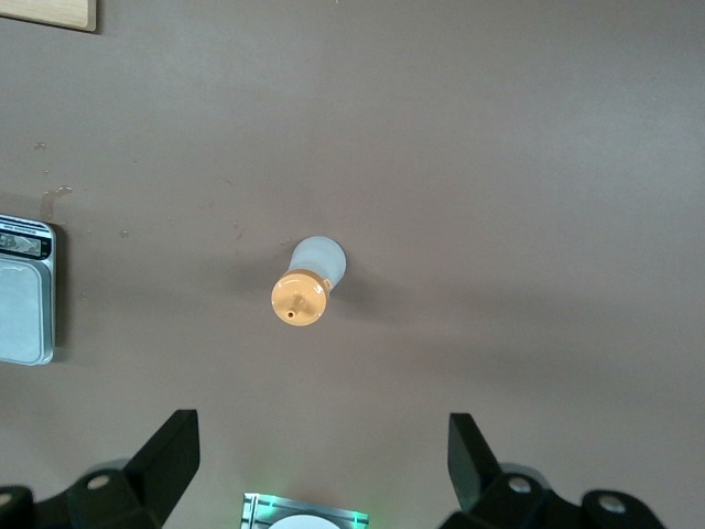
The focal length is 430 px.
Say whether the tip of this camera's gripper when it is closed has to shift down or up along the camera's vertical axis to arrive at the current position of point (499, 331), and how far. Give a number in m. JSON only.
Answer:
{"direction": "down", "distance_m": 0.027}

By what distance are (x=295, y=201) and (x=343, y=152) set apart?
0.085m

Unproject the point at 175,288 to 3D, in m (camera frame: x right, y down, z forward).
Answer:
(-0.243, 0.030, 0.576)

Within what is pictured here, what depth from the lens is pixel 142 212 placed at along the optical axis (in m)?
0.553

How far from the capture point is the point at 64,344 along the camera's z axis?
1.984ft

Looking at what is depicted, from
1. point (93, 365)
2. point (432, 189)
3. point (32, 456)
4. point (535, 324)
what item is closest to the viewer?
point (432, 189)

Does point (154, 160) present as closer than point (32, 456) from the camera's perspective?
Yes

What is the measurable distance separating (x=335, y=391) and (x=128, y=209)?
371mm

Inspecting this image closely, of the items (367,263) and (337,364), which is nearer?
(367,263)

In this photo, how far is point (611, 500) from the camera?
9.5 centimetres

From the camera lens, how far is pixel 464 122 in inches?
19.99

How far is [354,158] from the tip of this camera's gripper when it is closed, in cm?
40.8

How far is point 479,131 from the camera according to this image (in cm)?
50.9

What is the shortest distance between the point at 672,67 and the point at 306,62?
420 millimetres

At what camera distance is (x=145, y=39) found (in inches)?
19.73

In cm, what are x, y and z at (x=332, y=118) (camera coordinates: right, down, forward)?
(-2.8, -17.8, 51.4)

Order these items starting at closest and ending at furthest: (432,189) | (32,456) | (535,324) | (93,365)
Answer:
1. (432,189)
2. (535,324)
3. (93,365)
4. (32,456)

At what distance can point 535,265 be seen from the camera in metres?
0.546

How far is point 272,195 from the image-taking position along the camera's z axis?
539 millimetres

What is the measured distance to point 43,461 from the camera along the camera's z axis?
0.655 m

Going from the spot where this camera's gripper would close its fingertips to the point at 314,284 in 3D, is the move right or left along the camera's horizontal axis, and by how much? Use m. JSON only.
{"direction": "left", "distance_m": 0.027}

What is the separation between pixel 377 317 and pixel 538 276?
0.216m

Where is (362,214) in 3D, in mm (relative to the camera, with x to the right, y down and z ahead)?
(10, -66, 540)

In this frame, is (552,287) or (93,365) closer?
(552,287)

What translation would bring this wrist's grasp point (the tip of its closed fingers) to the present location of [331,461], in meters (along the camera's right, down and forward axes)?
(-0.025, 0.231, 0.469)

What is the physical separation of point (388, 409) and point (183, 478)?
1.635 ft

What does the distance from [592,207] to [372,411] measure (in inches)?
15.63
